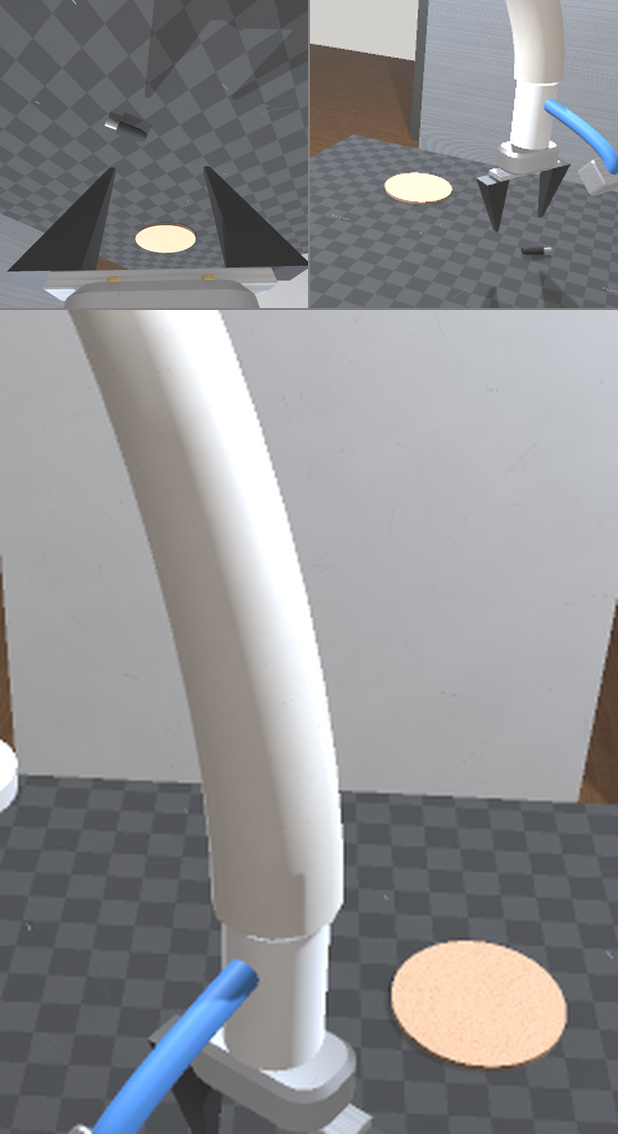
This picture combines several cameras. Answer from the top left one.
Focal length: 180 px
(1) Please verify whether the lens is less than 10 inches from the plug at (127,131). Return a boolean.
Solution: True
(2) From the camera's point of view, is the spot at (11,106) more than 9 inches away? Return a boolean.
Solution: False
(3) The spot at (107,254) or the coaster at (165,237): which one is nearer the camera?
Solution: Pretty sure it's the coaster at (165,237).
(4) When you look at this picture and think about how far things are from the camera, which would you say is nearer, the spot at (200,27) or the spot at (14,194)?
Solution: Closer: the spot at (200,27)
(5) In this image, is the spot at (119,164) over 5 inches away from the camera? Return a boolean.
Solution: True
